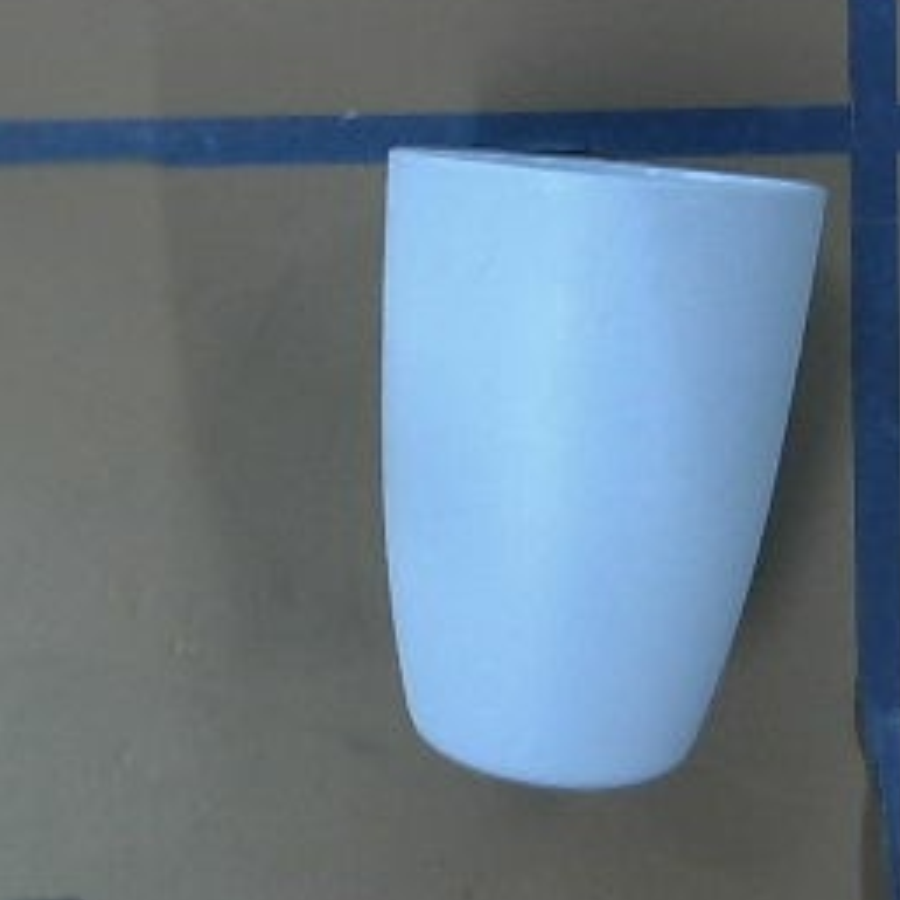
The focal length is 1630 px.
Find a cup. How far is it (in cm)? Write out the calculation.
Pixel: (597, 320)
Opposite edges: (543, 781), (609, 161)
Size in the image = sqrt((609 - 543)^2 + (781 - 161)^2) = 624 px
True size: about 10.9 cm
Distance from the camera = focal length * true size / size in the image = 1630 * 10.9 / 624 = 28.5 cm
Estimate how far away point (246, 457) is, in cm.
33.4
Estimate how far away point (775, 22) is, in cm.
33.2
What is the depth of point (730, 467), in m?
0.277
